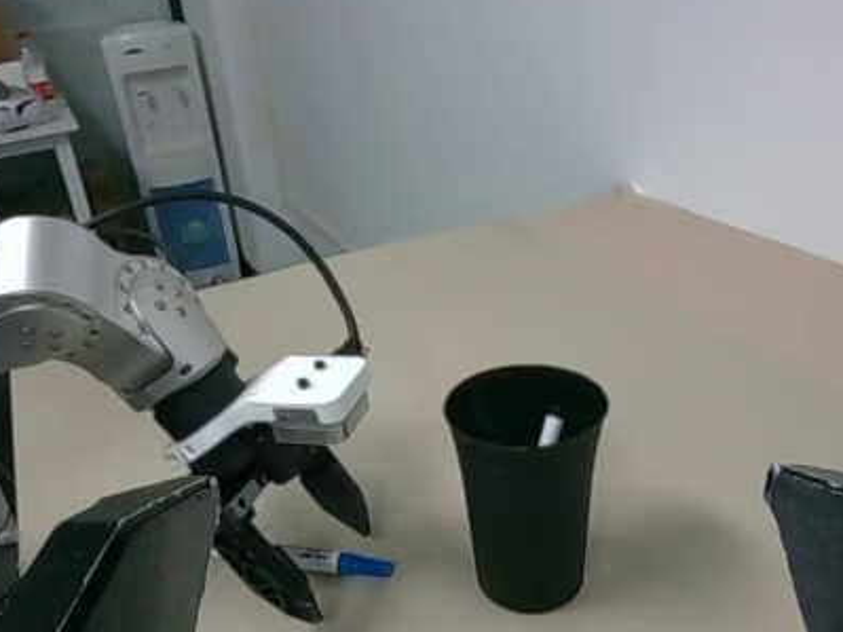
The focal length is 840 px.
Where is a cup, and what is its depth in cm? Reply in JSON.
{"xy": [527, 491], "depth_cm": 39.3}
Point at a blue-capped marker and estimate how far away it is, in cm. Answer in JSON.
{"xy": [326, 561], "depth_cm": 48.2}
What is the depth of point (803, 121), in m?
0.766
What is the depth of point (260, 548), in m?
0.429
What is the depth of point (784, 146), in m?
0.794
